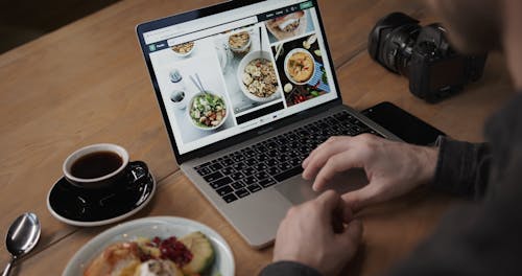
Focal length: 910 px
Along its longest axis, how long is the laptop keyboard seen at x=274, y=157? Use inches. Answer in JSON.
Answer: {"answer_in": 9.5}
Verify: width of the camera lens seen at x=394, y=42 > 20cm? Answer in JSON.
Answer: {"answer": false}
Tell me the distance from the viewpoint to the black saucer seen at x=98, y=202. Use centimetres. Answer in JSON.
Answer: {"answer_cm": 126.8}
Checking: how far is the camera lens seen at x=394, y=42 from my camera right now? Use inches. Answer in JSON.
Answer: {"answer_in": 59.3}
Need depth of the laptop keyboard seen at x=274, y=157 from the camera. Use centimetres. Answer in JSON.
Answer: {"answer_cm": 133.7}
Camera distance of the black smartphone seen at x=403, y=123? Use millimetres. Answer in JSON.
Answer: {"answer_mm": 1398}
